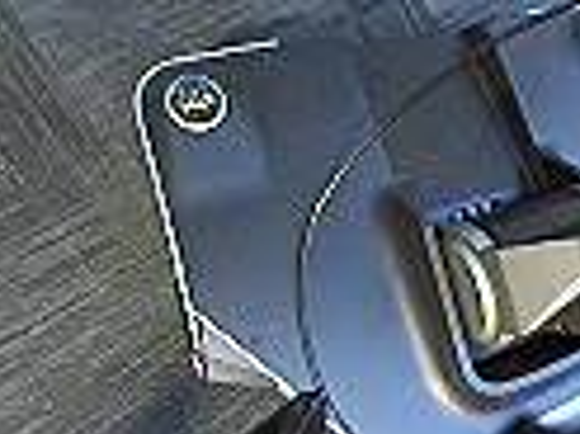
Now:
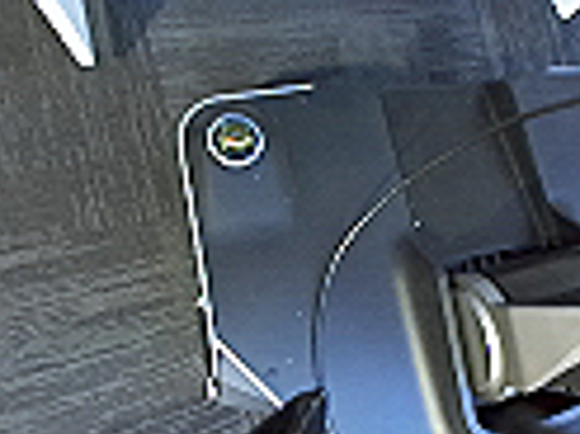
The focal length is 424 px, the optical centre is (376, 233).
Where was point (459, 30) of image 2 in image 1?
out of view
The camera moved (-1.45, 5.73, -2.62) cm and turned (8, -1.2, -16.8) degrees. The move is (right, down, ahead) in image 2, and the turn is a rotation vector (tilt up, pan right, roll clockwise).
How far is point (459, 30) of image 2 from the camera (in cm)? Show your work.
Same point in image 1: out of view, so can't triangulate
Depth by eye ≈ 86.7 cm
